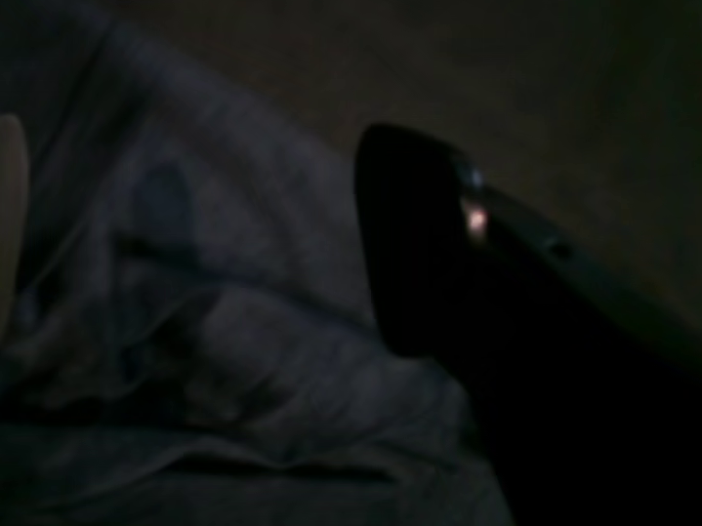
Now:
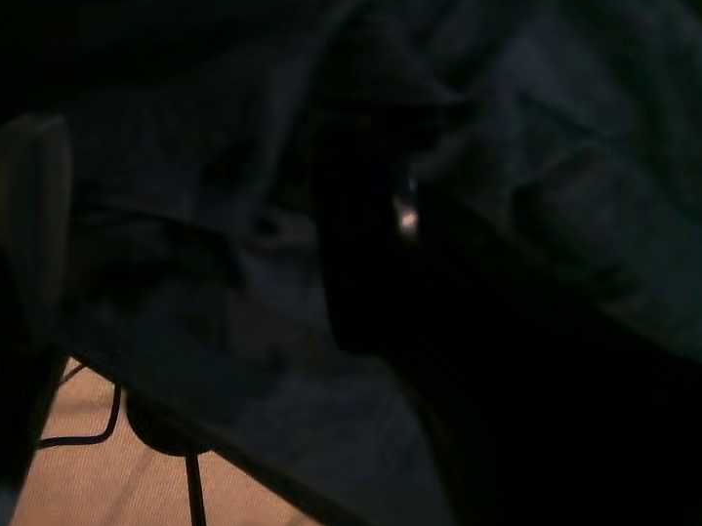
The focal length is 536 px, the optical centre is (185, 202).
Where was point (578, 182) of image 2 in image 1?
[226, 306]
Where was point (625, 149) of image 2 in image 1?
[266, 267]
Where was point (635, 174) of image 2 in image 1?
[279, 288]
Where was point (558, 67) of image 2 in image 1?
[184, 204]
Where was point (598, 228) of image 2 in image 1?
[255, 344]
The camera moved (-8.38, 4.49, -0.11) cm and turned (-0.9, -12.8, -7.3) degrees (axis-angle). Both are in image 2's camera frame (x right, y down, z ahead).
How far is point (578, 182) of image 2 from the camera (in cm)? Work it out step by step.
Match in image 1: (226, 306)
Lens distortion: small
Corrected for the turn = (226, 306) rotated by (0.9, 12.8, 7.3) degrees = (336, 314)
Shift in x = 336 - 578 = -242 px
Pixels from centre = 336 - 185 = 151 px
Depth = (focal length * move right - pixels from centre * move ahead) / shift = (536 * (-8.38) - 151 * (-0.11)) / (-242) = (-4491.68 - (-16.61)) / (-242) = -4475.07 / (-242) = 18.5 cm
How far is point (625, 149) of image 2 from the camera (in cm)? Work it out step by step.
Match in image 1: (266, 267)
Lens distortion: small
Corrected for the turn = (266, 267) rotated by (0.9, 12.8, 7.3) degrees = (385, 280)
Shift in x = 385 - 625 = -240 px
Pixels from centre = 385 - 185 = 200 px
Depth = (focal length * move right - pixels from centre * move ahead) / shift = (536 * (-8.38) - 200 * (-0.11)) / (-240) = (-4491.68 - (-22)) / (-240) = -4469.68 / (-240) = 18.6 cm
